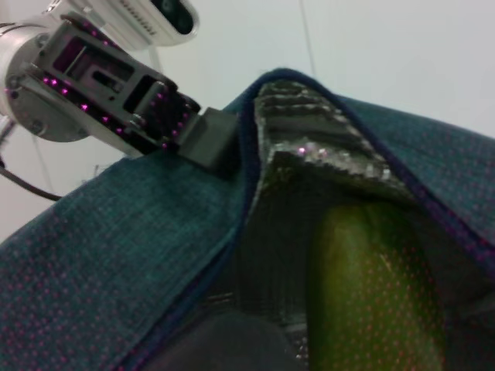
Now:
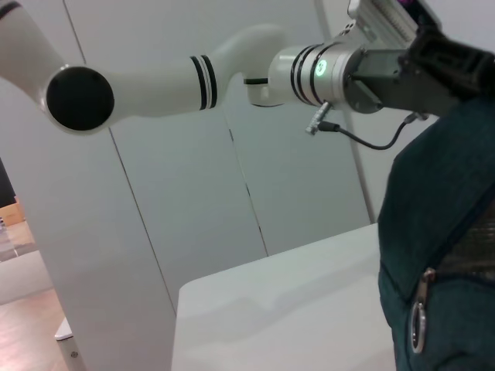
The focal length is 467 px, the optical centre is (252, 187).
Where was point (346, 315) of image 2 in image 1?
out of view
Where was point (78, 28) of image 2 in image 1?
out of view
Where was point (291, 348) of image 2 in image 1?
out of view
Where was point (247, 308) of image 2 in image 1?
out of view
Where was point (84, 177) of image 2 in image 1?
out of view
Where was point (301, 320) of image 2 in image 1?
out of view
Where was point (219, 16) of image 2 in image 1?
out of view
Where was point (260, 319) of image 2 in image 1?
out of view
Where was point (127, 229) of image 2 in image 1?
out of view
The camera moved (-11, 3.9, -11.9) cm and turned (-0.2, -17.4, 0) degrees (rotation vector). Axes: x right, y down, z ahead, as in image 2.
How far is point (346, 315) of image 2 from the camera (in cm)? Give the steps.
Same point in image 1: out of view, so can't triangulate
Depth by eye ≈ 57.6 cm
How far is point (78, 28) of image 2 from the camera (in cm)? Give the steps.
Same point in image 1: out of view, so can't triangulate
Depth by eye ≈ 144.6 cm
